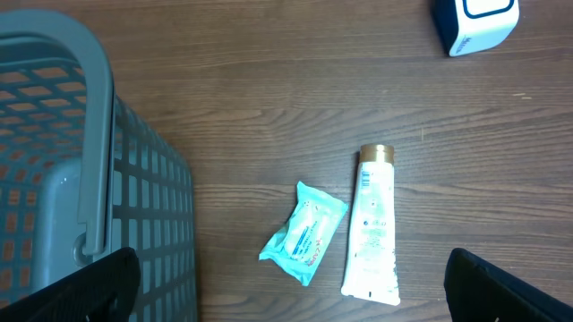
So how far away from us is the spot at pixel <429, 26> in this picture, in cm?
48.6 cm from the camera.
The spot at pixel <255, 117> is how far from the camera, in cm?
Its depth is about 47.4 cm.
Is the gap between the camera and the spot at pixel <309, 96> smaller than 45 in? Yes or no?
yes
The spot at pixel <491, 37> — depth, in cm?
It's 43.7 cm away.
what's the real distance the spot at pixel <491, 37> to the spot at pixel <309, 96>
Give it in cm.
About 28.9 cm apart.
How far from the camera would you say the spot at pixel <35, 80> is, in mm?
Roughly 259 mm from the viewpoint.
